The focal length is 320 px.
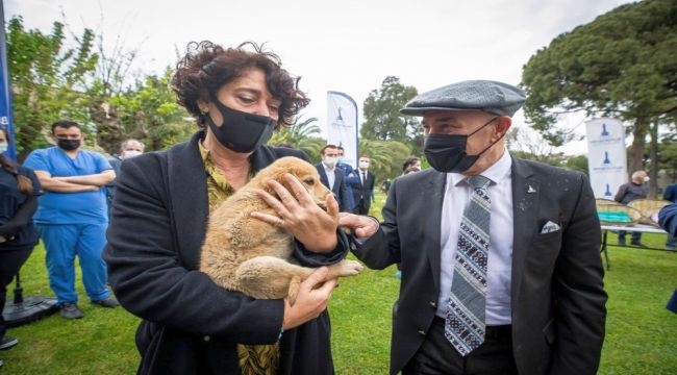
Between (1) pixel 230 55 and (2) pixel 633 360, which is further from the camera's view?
(2) pixel 633 360

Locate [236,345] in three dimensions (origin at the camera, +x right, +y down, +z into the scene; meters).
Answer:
(-0.52, 0.81, 1.65)

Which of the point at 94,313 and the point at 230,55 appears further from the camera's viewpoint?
the point at 94,313

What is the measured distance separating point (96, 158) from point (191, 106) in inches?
184

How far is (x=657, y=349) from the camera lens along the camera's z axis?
463 centimetres

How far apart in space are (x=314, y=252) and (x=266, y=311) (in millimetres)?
437

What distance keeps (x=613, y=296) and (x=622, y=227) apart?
1.83 metres

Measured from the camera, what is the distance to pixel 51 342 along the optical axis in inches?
177

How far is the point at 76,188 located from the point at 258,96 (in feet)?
15.9

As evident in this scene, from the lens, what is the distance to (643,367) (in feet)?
13.8

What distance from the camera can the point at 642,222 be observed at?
7.68 meters

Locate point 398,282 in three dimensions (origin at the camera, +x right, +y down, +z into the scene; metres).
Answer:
(1.36, 2.17, 7.30)

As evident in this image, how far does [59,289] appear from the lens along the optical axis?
205 inches

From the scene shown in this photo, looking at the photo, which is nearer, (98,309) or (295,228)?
(295,228)

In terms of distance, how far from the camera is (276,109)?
2.17m

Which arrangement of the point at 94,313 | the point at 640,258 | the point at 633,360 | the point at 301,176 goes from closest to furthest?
1. the point at 301,176
2. the point at 633,360
3. the point at 94,313
4. the point at 640,258

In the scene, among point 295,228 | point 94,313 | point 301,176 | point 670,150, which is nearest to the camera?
point 295,228

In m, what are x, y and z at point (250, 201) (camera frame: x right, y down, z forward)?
(-0.49, 0.08, 1.78)

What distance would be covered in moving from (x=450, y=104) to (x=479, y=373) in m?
1.65

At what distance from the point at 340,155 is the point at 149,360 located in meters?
8.52

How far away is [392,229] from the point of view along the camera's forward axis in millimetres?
2453

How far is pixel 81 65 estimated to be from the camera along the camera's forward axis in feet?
42.7

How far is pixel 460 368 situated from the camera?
1972 millimetres
